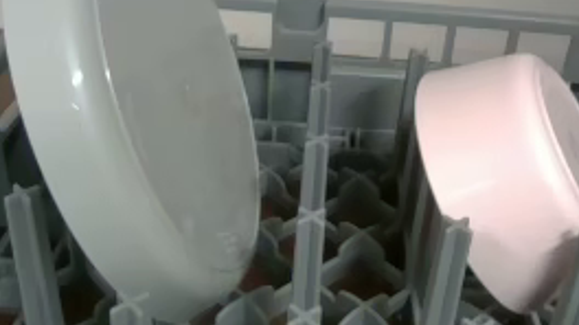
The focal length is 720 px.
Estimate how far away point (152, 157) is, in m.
0.232
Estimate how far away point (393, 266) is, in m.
0.356
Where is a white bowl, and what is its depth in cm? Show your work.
Position in the image: (512, 150)
Edge pixels: (467, 65), (567, 279)
Span in the image = √((567 − 467)² + (279 − 65)²) = 236 px
Physical span ≈ 9.7 cm
Distance = focal length × physical span ÷ span in the image = 720 × 9.7 ÷ 236 = 29.6 cm
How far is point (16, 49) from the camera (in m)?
0.206
